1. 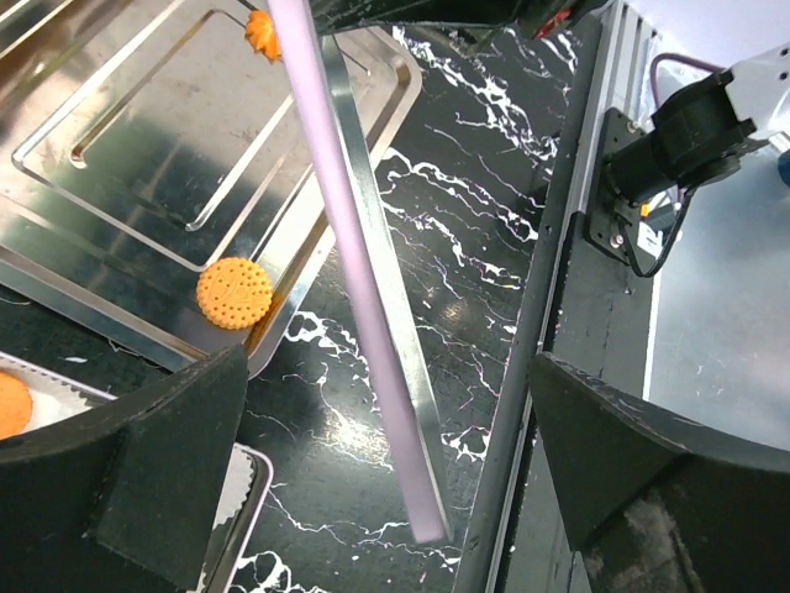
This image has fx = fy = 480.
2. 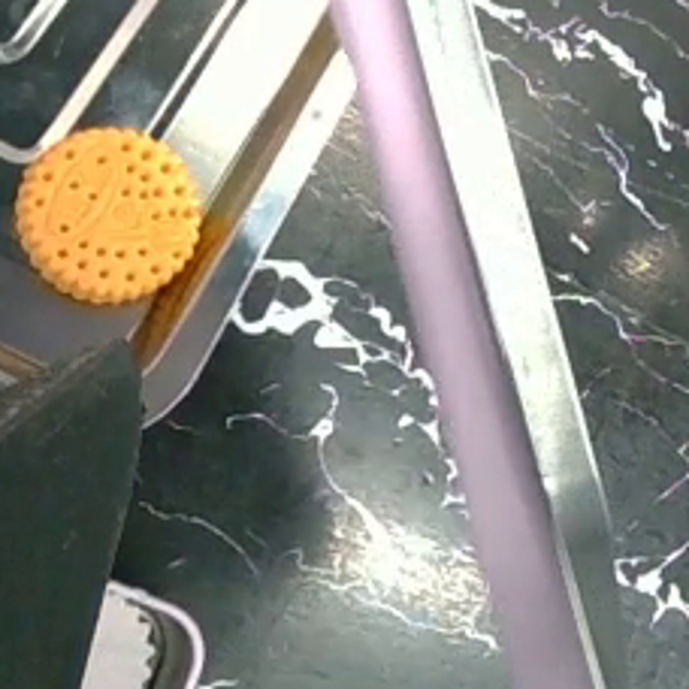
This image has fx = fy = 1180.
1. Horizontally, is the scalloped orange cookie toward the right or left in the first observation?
Left
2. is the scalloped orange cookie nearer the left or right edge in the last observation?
Left
